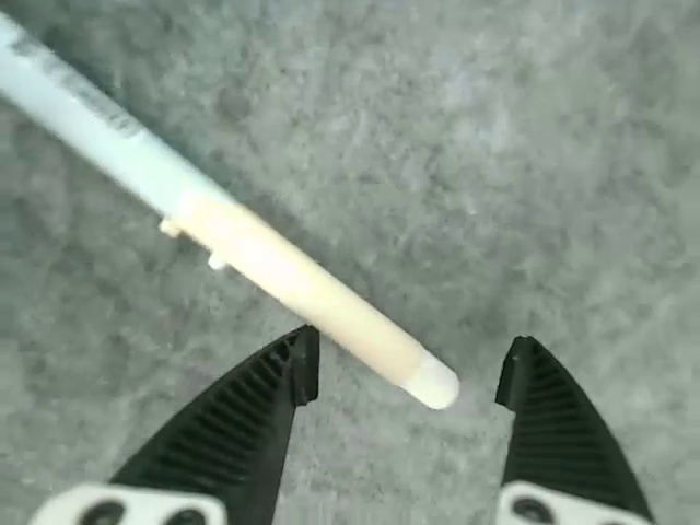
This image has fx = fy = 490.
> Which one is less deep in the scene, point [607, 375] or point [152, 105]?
Point [152, 105].
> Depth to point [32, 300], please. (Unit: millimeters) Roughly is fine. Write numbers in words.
One hundred twenty-six millimetres.
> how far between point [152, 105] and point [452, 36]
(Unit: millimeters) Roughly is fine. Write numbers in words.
Sixty-eight millimetres.
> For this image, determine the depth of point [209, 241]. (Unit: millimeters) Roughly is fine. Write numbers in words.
One hundred ten millimetres.
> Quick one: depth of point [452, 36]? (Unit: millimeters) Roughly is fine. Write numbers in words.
One hundred seven millimetres.
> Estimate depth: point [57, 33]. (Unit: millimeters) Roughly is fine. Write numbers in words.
One hundred six millimetres.
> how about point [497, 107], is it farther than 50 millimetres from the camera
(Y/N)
Y.
